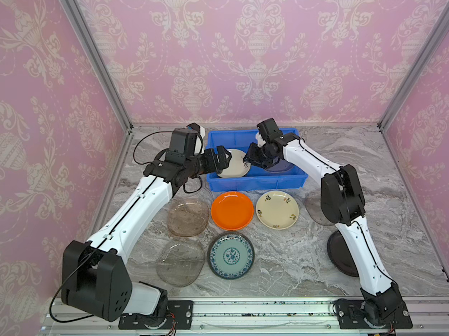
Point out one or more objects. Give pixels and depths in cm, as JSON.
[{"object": "clear grey glass plate", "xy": [178, 263], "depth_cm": 84.8}, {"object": "blue patterned ceramic plate", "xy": [231, 255], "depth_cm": 85.8}]
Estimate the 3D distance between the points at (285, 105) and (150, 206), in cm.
82.4
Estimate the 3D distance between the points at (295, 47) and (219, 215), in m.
0.665
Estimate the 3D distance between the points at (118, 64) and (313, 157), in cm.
82.4
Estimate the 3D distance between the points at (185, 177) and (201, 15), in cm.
57.8
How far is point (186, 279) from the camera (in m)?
0.821
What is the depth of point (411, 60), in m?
1.016
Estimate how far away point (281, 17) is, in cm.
89.1
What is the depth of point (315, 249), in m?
0.874
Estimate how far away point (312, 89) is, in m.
1.120
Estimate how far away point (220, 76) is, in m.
1.071
